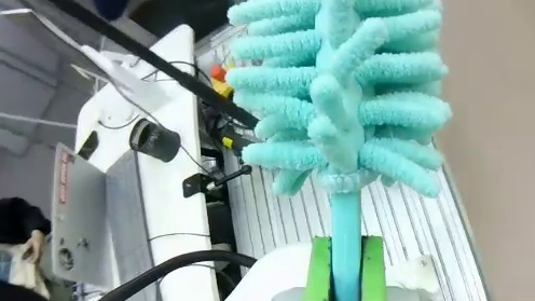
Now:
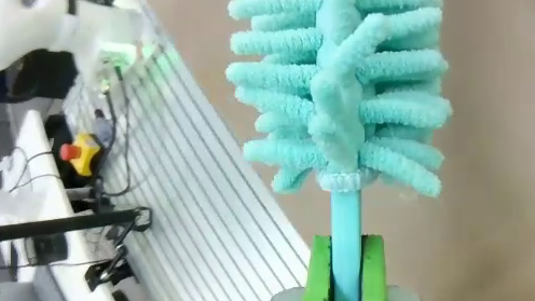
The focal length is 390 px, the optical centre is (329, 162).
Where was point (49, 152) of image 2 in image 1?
[191, 64]
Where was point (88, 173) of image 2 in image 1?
[227, 97]
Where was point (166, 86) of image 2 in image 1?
hidden
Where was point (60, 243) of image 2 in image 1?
[172, 143]
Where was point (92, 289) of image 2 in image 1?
[187, 195]
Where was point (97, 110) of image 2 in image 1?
hidden
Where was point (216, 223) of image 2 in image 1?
hidden
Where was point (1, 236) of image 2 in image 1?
[189, 84]
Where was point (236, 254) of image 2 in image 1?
hidden
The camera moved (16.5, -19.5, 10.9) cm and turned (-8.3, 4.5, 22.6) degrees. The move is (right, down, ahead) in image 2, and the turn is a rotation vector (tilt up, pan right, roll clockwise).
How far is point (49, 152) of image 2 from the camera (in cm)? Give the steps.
Same point in image 1: (191, 64)
Lens distortion: too large to triangulate
Estimated depth ≈ 80.5 cm
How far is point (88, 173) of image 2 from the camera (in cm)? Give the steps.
Same point in image 1: (227, 97)
Lens distortion: too large to triangulate
Estimated depth ≈ 81.4 cm
